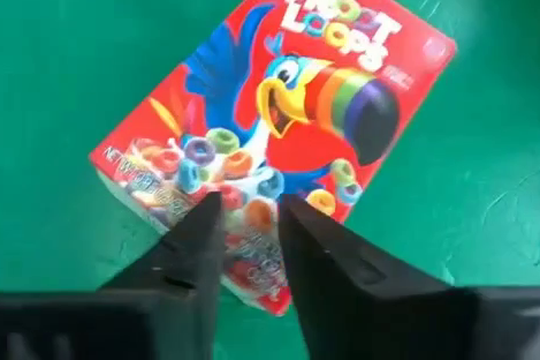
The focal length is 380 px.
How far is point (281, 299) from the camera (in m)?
0.10
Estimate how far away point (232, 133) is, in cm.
11.5
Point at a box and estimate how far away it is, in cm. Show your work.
Position in the image: (272, 119)
Endpoints: (185, 60), (366, 183)
Apparent size = sqrt((366 - 185)**2 + (183 - 60)**2) = 219 px
Physical size ~ 6.9 cm
Distance = focal length * physical size / apparent size = 380 * 6.9 / 219 = 12.0 cm
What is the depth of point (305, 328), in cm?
8.5
